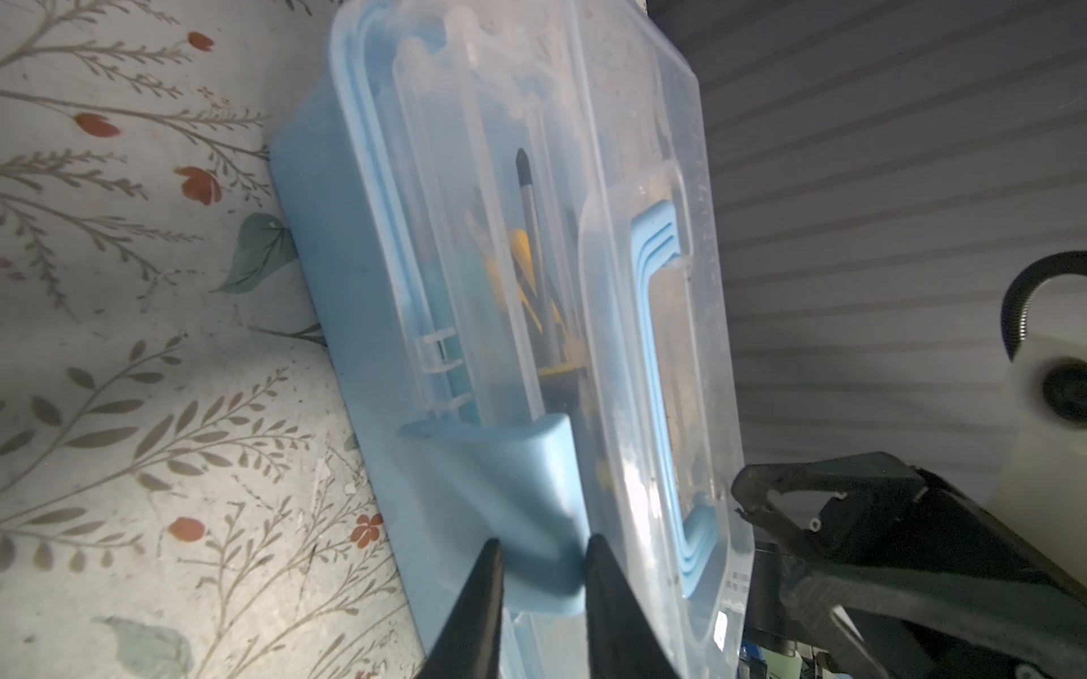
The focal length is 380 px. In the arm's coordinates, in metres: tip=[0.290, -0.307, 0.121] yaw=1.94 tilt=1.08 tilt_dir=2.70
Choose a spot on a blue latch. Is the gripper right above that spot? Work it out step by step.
Blue latch: at (516, 471)
Spot straight below the gripper: (540, 560)
Offset right in the picture ≈ -0.013 m
Offset up in the picture ≈ 0.021 m
Picture right, in the arm's axes = (cos(yaw), sin(yaw)) = (cos(1.94), sin(1.94)) = (-0.361, 0.933)
Picture up, in the arm's axes = (-sin(yaw), cos(yaw)) = (-0.933, -0.361)
Move = offset right × picture right + offset up × picture up = -0.013 × (-0.361, 0.933) + 0.021 × (-0.933, -0.361) = (-0.015, -0.020) m
New position = tip + move = (0.290, -0.307) + (-0.015, -0.020) = (0.275, -0.327) m
Length of the move = √((-0.015)² + (-0.020)²) = 0.025 m
Lined up (within 0.02 m)? 0.025 ≥ 0.02, so no
